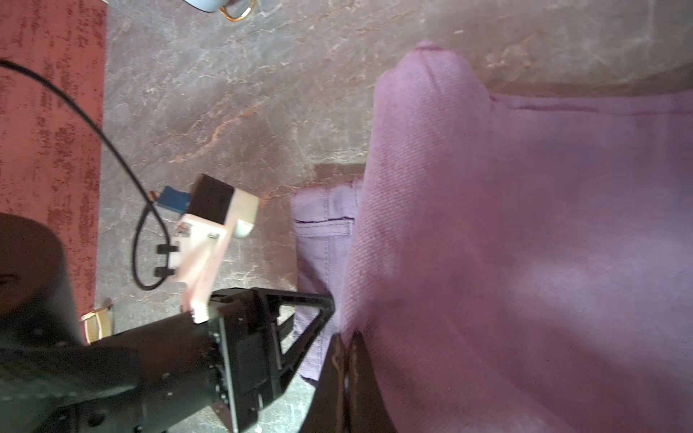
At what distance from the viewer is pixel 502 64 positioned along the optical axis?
0.179m

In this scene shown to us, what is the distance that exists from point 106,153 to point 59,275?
49.5 centimetres

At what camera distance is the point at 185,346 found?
0.143 meters

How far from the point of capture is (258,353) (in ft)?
0.491

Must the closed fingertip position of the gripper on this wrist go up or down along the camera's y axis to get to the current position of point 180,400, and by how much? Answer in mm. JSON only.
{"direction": "down", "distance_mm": 48}

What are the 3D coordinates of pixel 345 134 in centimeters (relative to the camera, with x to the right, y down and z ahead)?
(0.3, -6.8, 23.3)

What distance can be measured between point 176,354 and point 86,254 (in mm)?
501

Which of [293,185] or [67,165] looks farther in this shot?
[67,165]

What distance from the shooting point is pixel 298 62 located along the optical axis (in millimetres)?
257

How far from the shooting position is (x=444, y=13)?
0.644 feet

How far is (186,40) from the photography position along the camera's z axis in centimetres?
34.0

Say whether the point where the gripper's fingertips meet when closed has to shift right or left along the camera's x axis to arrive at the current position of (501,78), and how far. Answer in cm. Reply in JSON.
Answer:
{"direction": "right", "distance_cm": 11.8}

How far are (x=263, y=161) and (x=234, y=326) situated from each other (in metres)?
0.178

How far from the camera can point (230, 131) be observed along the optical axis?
0.301m

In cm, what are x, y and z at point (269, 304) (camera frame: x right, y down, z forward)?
(-5.1, 6.2, 17.2)

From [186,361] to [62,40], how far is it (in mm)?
633

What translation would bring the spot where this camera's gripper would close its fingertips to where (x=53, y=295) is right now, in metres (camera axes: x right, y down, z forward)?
(-0.101, -0.022, -0.008)

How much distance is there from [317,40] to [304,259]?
20.5 centimetres

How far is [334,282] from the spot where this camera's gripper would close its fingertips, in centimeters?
12.3

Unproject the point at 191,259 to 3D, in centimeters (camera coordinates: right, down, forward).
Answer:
(-10.3, 3.2, 16.8)

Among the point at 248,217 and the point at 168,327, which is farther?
the point at 248,217

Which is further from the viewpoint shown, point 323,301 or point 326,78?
point 326,78

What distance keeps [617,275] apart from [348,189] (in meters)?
0.167

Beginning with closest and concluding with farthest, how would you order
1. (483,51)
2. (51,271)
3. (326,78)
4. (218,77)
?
(51,271)
(483,51)
(326,78)
(218,77)

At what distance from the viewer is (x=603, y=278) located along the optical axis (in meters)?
0.132

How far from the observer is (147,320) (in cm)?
37.3

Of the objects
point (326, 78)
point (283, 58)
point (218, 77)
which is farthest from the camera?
point (218, 77)
